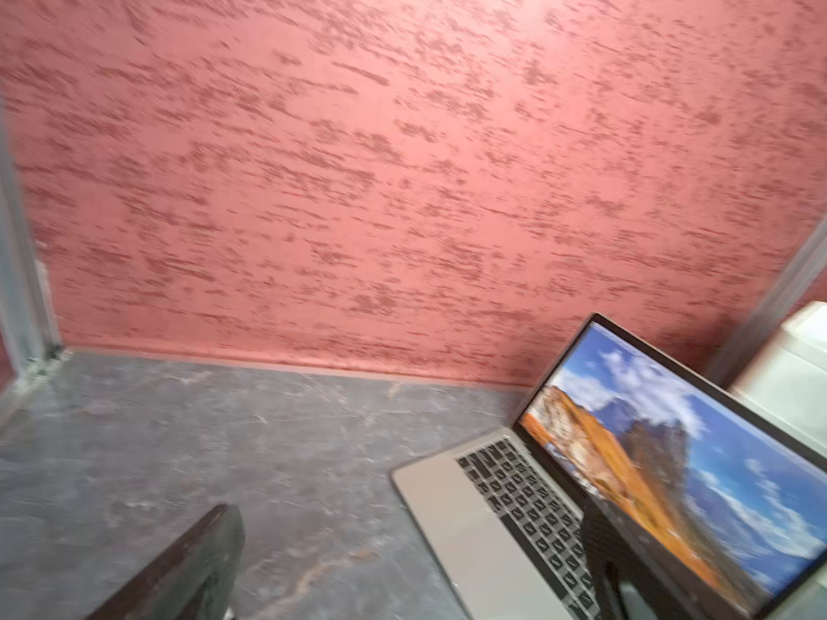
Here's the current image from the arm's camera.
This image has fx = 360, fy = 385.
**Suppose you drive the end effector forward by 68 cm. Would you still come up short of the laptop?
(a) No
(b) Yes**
(a) No

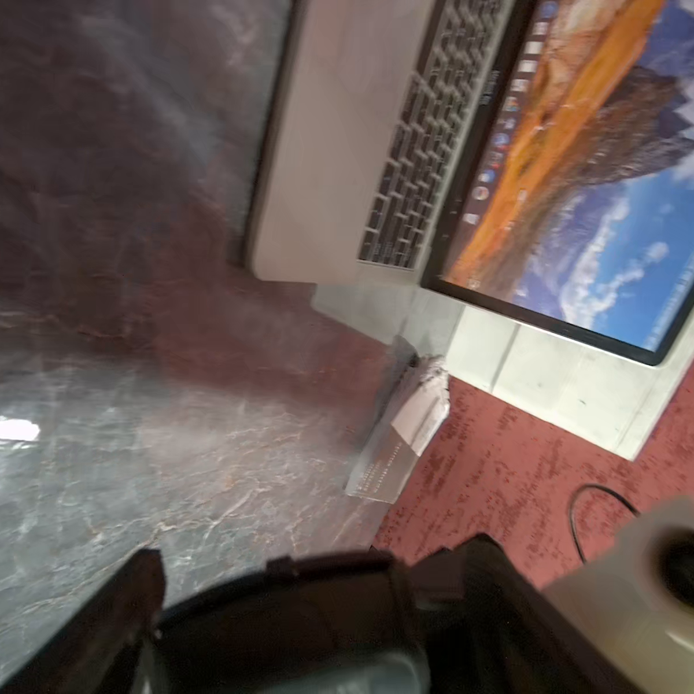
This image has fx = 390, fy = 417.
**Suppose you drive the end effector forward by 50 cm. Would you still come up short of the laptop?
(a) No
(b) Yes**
(a) No

